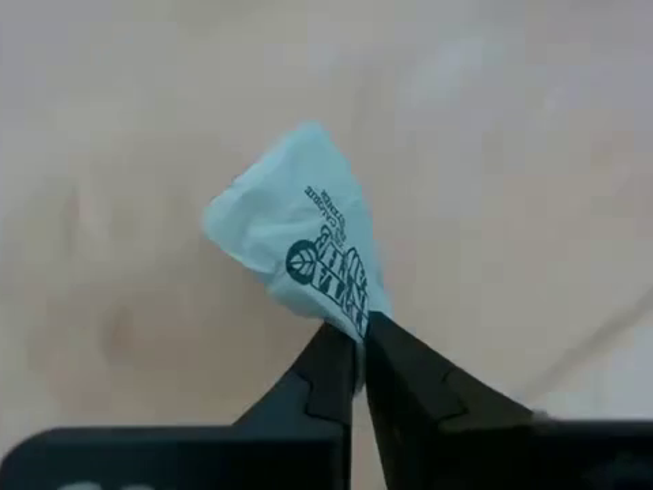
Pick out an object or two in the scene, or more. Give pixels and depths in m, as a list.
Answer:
- green-and-white Stevia packet (308, 238): 0.090 m

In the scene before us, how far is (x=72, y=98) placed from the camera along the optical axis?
11.4 cm

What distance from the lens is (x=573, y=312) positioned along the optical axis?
0.14 m

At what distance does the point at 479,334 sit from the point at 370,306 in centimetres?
5.3

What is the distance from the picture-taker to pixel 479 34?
0.14m

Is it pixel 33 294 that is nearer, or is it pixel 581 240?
pixel 33 294

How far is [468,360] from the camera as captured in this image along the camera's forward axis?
13.6cm

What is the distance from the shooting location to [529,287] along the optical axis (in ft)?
0.46

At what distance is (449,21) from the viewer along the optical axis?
13.9cm

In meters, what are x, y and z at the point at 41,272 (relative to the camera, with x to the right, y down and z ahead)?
(-0.074, 0.007, 0.111)

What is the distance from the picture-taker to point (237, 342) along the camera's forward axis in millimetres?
122

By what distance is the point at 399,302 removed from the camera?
132 millimetres

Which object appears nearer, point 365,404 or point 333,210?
point 333,210

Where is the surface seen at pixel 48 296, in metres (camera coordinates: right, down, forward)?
(-0.073, 0.013, 0.112)

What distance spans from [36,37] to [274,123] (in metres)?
0.07

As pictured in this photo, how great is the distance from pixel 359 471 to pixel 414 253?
6.6 centimetres

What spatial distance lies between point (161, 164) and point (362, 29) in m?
0.07

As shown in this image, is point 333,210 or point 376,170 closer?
point 333,210
